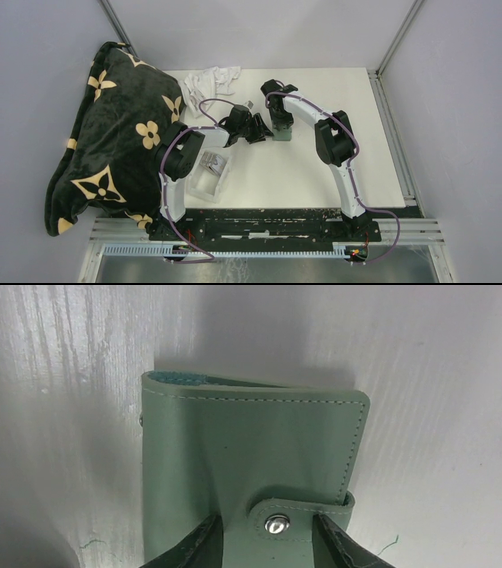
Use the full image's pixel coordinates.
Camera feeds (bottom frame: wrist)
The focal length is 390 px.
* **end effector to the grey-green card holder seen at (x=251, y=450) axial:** 1.1cm
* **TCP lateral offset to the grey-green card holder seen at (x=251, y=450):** left: 0.5cm
